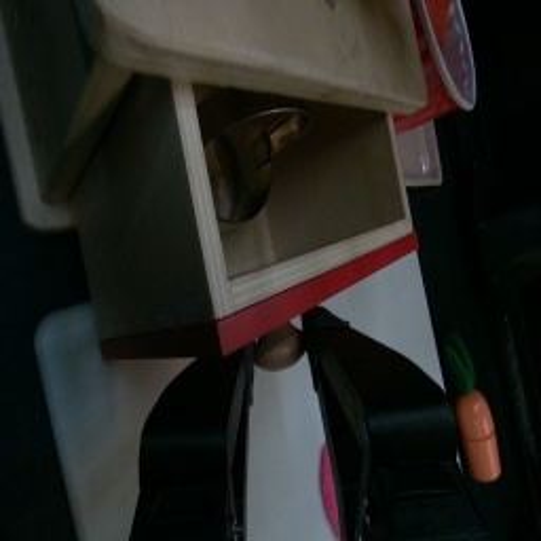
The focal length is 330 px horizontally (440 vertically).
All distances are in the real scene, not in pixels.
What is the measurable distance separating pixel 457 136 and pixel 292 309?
0.482 meters

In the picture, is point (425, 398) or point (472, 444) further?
point (472, 444)

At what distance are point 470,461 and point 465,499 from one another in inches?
13.37

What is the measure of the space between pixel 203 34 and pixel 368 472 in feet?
0.268

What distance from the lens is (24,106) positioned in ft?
0.398

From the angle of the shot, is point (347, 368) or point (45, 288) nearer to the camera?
point (347, 368)

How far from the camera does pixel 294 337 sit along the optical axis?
0.129 meters

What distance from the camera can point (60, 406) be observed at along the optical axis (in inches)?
5.01

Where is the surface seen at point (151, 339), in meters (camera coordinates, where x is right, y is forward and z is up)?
(-0.038, 0.102, -0.015)

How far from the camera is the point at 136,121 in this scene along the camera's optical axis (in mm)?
88

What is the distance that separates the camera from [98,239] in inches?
4.66

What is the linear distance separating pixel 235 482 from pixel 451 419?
0.210 feet

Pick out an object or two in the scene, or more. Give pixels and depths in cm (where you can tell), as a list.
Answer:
- knob (275, 351): 12.6 cm
- drawer (307, 237)

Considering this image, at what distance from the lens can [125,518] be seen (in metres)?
0.137

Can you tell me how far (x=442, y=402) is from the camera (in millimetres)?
75

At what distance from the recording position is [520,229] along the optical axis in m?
0.413

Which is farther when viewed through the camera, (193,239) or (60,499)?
(60,499)

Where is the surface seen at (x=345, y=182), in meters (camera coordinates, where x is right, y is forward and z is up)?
(0.035, 0.159, 0.033)
